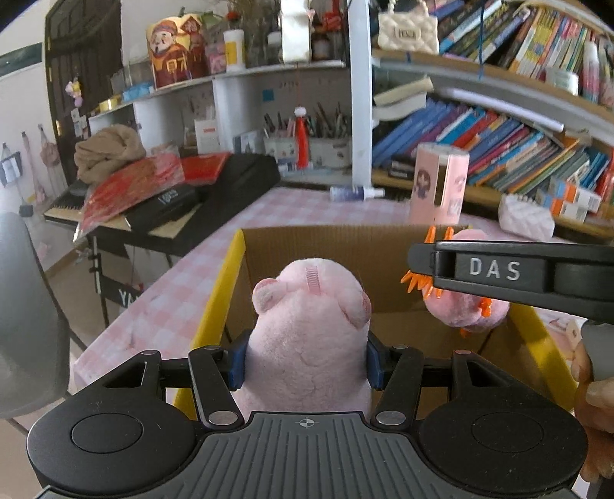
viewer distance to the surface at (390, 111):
52.9 centimeters.
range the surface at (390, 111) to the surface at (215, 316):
55.1 centimeters.
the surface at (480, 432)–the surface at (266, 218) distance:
53.0 centimeters.
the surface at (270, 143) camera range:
80.0 centimeters.
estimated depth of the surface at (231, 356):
10.1 centimeters.
